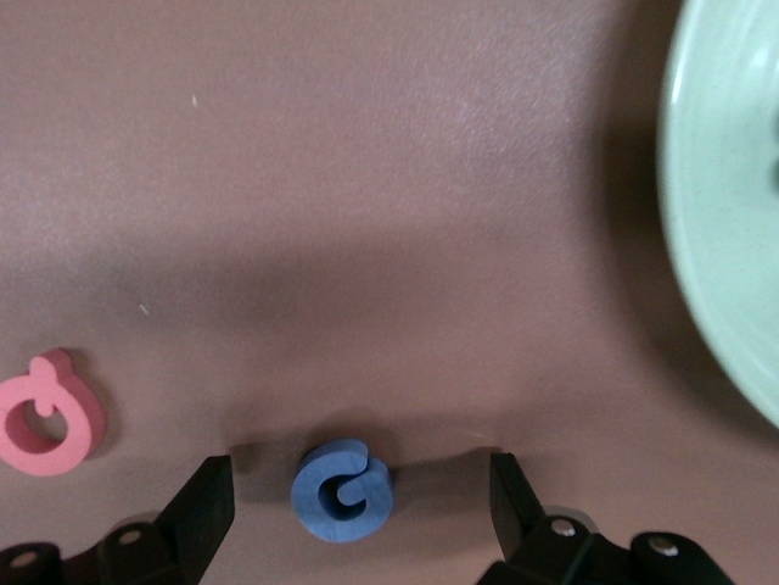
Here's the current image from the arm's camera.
**Question:** Putting the dark blue letter at (341, 490) into the spot the pink letter at (48, 413) currently occupies means moving it which way in the image, left or right?
**Answer:** left

**Question:** If you rotated the image a full 360 degrees, which side of the pink letter at (48, 413) would the dark blue letter at (341, 490) be on, left or right?
**Answer:** right

